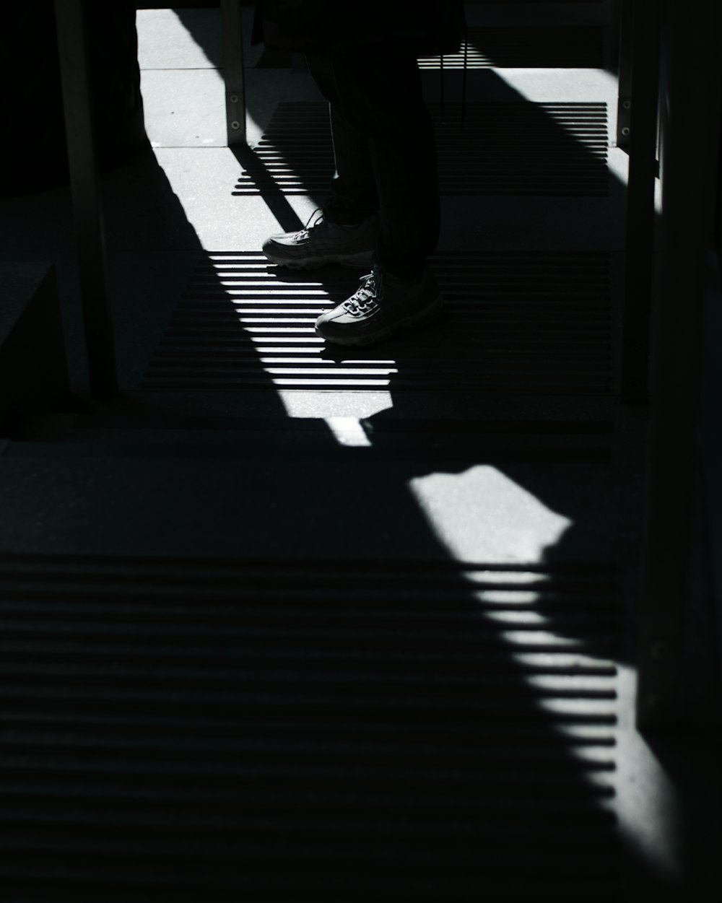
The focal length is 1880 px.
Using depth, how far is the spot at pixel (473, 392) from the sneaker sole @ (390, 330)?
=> 0.3 m
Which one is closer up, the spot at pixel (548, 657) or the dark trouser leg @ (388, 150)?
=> The spot at pixel (548, 657)
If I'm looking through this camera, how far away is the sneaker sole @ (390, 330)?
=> 4.2 m
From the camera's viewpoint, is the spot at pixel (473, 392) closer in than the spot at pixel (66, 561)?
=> Nope
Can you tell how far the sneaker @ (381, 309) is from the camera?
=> 4.2 m
